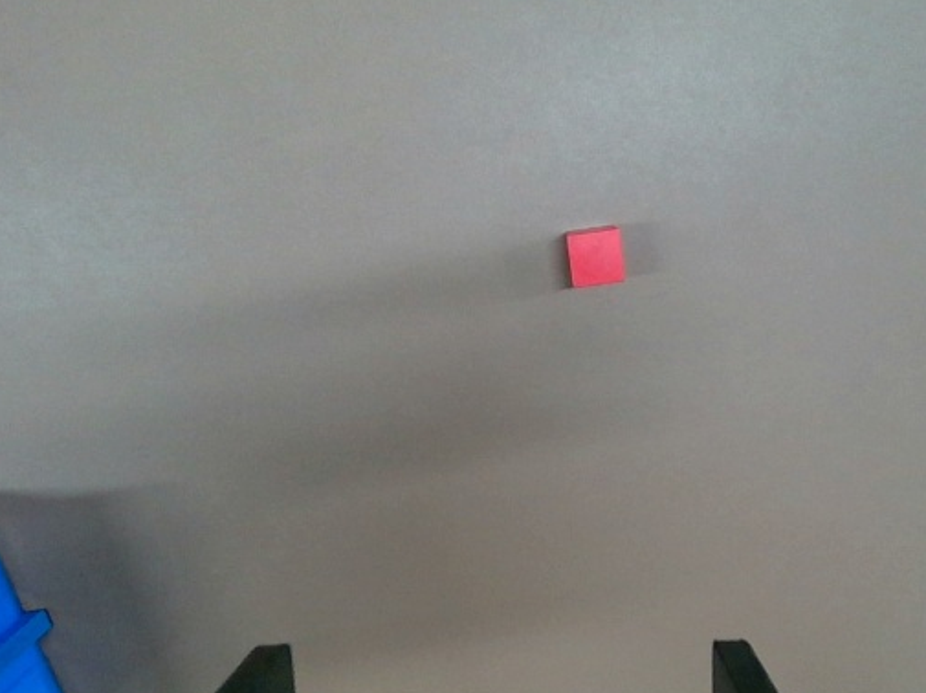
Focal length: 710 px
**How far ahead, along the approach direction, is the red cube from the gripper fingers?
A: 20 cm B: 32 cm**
B

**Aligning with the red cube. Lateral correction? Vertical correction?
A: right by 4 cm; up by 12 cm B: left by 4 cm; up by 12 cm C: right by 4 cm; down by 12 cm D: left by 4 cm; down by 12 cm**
A

